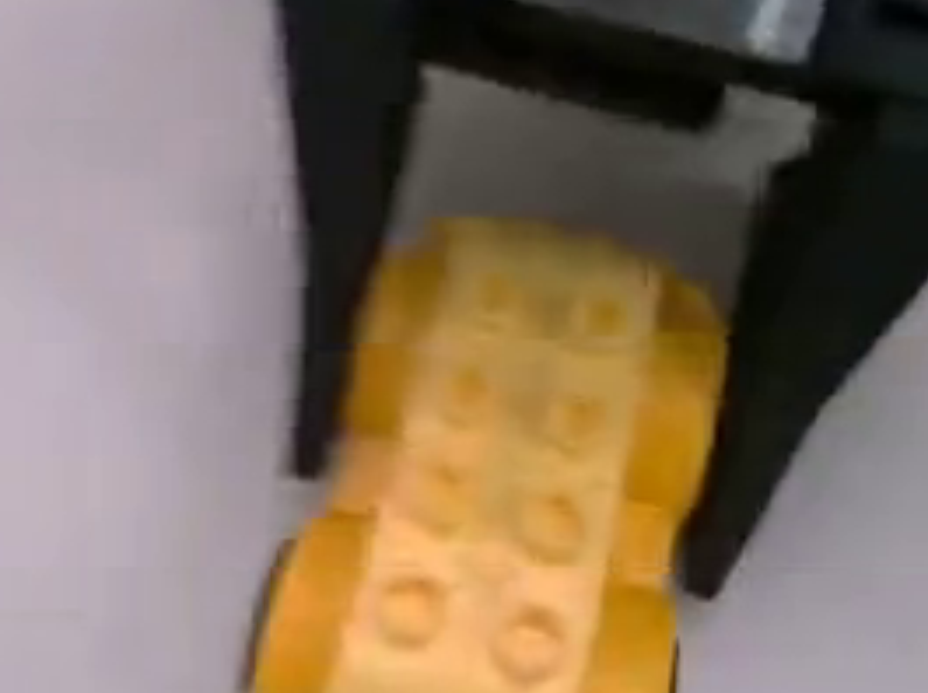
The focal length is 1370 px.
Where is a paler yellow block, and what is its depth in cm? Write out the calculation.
Pixel: (464, 670)
Endpoints: (331, 499), (668, 583)
Size in the image = sqrt((668 - 331)^2 + (583 - 499)^2) = 347 px
Real size ≈ 5.3 cm
Distance from the camera = focal length * real size / size in the image = 1370 * 5.3 / 347 = 20.9 cm
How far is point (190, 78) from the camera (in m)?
0.300
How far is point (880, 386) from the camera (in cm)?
24.7
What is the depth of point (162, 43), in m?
0.307
